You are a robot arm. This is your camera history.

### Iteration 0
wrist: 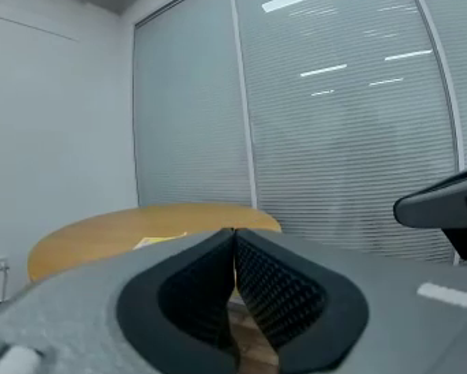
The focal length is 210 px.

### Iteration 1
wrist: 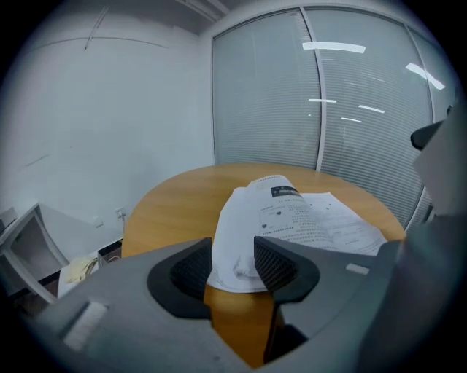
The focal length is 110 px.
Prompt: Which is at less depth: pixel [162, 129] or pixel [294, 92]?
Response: Pixel [294, 92], I think.

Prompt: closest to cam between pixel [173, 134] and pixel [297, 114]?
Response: I'd say pixel [297, 114].

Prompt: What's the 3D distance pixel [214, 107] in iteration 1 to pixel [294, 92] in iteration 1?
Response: It's about 34.3 in.

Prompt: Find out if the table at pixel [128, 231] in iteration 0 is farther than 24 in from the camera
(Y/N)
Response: Y

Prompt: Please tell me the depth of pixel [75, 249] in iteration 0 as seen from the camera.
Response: Maybe 26.3 in.

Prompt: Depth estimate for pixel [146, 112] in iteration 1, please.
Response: It's 31.0 in away.

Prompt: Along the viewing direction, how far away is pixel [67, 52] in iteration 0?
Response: 49.4 in from the camera.

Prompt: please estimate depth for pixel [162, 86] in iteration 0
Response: The depth is 58.1 in.

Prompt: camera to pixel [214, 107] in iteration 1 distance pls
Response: I'd estimate 44.4 in.

